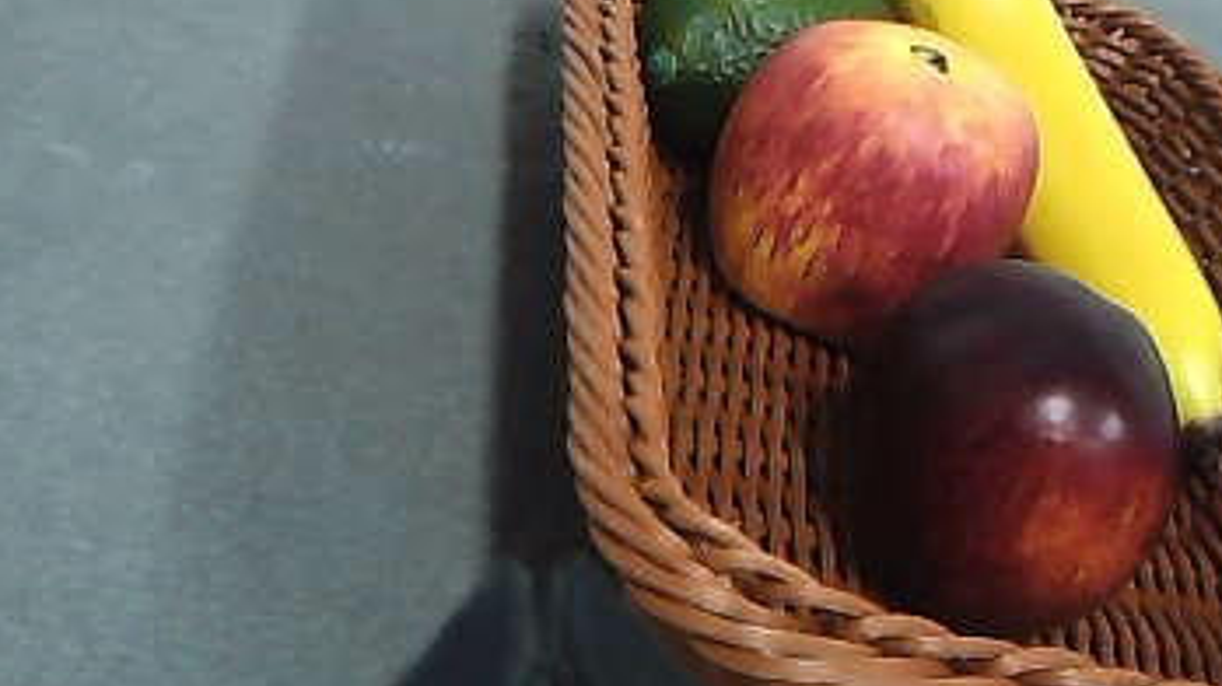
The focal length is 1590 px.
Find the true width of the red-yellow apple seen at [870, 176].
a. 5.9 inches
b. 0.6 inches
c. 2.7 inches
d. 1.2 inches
c.
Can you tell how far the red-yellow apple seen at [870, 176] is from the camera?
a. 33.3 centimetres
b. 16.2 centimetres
a.
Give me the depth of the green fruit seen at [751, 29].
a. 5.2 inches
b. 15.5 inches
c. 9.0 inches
b.
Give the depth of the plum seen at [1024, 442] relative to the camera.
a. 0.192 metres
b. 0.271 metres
b.
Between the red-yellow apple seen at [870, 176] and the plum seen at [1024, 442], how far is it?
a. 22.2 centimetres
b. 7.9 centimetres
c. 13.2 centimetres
b.
